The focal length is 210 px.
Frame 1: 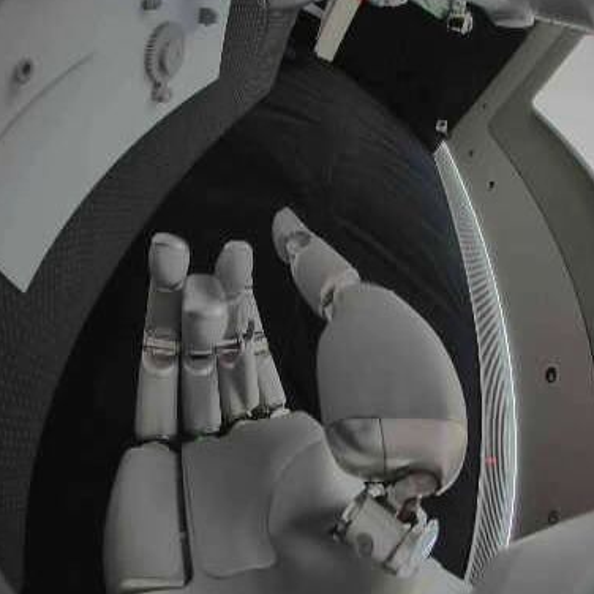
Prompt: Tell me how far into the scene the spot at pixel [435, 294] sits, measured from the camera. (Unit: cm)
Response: 104.3

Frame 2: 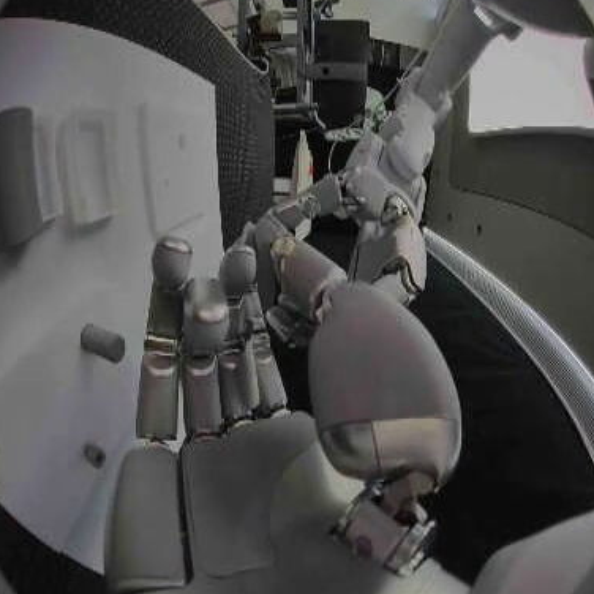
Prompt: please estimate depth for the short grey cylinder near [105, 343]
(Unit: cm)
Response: 9.8

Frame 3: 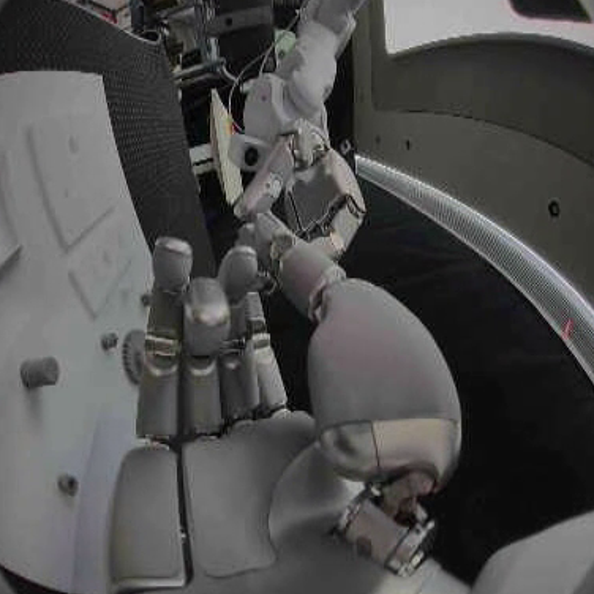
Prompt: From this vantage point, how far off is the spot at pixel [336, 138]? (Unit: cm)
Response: 199.3

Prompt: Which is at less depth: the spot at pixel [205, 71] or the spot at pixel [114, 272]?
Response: spot at pixel [114, 272]

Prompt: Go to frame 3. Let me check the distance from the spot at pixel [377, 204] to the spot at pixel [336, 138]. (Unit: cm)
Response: 84.2

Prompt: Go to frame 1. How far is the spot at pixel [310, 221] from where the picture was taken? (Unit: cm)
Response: 83.2

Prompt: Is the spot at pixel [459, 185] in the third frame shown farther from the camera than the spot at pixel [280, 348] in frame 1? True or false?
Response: True.

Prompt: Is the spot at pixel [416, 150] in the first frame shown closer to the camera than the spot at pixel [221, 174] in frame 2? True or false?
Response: False.

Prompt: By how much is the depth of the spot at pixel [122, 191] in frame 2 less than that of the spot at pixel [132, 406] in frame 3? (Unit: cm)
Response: 6.4

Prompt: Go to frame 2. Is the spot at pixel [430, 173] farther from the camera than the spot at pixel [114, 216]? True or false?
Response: True.

